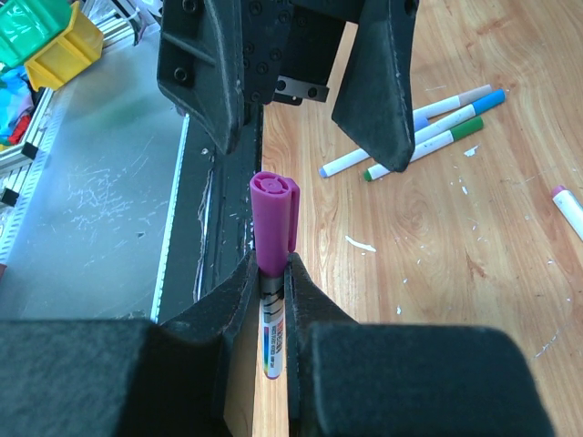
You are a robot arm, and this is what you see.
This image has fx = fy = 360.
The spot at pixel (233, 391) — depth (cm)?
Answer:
About 6.8 cm.
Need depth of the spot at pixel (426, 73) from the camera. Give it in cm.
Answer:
About 39.9 cm.
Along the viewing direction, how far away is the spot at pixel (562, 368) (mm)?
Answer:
About 239 mm.
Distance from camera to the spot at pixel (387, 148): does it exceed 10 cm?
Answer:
Yes.
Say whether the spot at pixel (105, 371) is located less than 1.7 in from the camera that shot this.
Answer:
Yes.
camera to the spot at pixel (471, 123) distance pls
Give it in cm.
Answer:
About 33.8 cm.
